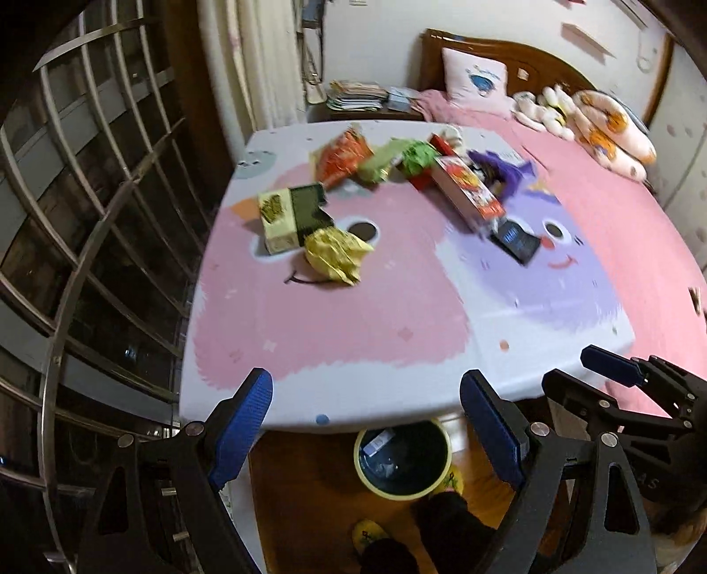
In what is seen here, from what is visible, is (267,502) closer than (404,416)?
No

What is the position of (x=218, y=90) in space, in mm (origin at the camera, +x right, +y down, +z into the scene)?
(-400, -594, 502)

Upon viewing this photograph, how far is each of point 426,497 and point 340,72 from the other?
1980 mm

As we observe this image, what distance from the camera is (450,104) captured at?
1.035m

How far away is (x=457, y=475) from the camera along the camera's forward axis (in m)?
0.720

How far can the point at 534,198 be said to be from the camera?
0.445m

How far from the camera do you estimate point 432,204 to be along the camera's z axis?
0.407 metres

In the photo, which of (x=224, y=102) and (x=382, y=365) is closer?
(x=382, y=365)

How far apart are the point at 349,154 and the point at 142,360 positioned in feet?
1.950

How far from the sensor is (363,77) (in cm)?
115.4

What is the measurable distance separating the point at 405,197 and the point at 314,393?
0.325m

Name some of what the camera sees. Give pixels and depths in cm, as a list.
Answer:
- crumpled yellow wrapper (338, 254): 29.8 cm
- purple bag (503, 171): 38.5 cm
- black packet (515, 239): 36.3 cm
- bench (353, 353): 28.2 cm

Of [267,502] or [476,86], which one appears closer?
[267,502]

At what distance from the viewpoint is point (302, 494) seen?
0.709 metres

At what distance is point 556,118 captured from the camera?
3.419ft

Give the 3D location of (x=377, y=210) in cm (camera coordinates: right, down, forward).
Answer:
(2.2, -14.0, 39.4)

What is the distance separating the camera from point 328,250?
0.977 ft

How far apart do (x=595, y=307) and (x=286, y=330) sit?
454mm
